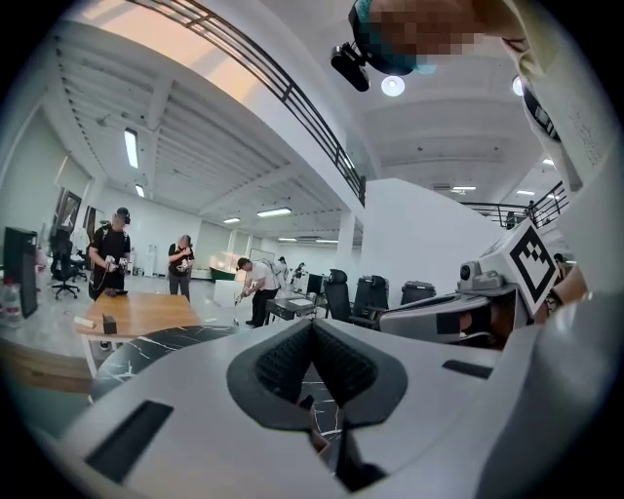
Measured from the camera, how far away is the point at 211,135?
151.0 cm

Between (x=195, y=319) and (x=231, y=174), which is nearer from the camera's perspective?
(x=195, y=319)

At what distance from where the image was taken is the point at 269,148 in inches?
68.63

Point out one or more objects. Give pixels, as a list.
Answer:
- hall (179, 266)

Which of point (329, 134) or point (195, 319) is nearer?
point (195, 319)

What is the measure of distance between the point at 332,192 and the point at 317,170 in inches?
19.46

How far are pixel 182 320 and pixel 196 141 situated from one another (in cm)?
239.3

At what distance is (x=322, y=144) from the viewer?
7.205 ft

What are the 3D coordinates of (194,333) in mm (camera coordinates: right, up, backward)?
(-568, -424, -543)

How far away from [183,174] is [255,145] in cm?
217.6

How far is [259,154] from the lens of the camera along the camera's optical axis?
187.0cm

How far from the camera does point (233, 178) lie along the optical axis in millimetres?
2566

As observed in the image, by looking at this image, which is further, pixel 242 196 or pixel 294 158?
pixel 242 196

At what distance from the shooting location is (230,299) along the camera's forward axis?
12.540 feet

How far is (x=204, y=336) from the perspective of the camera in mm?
557

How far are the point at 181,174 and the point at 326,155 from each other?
10.259 feet

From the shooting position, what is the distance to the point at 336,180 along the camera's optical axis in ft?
7.256

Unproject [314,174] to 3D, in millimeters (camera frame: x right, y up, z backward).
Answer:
(45, 963, -1844)
